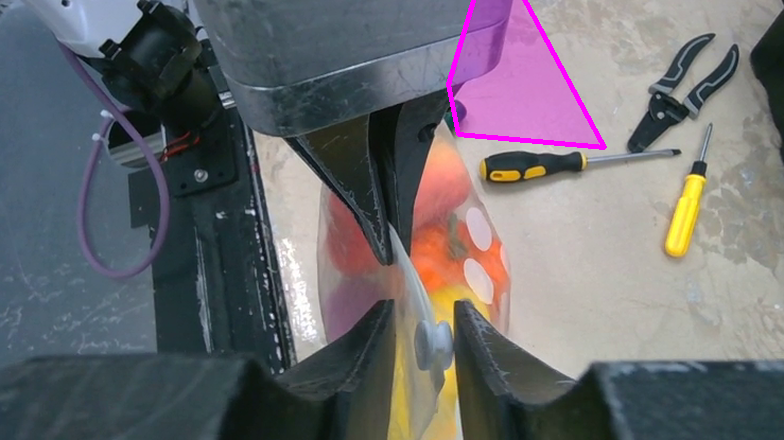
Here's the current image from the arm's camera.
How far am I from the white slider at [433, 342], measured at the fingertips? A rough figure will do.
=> ~2 centimetres
